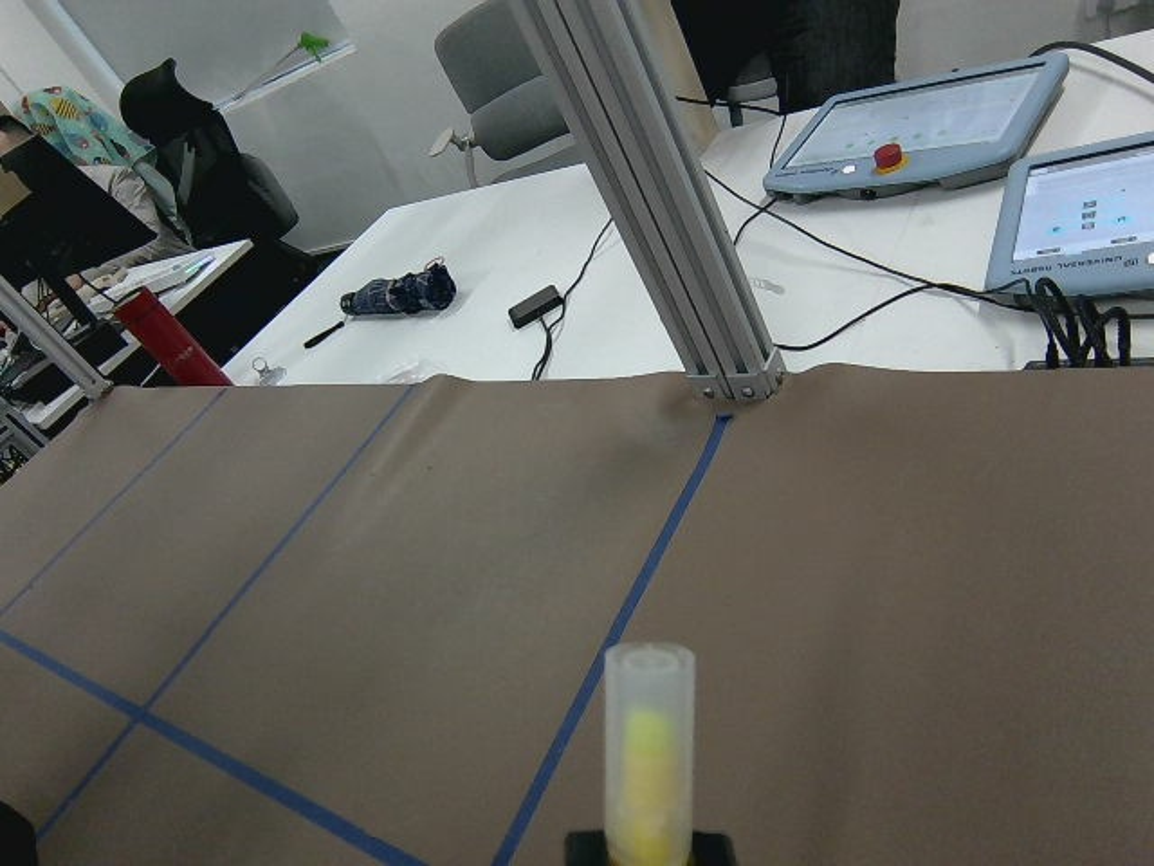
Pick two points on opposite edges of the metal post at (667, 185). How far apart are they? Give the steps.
Physical size ≈ 6.4 cm
Edges: (611, 212), (701, 169)
Apparent size = √((701 − 611)² + (212 − 169)²) = 100 px
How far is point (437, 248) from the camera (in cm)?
149.7
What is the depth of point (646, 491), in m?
0.600
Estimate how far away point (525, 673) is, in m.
0.526
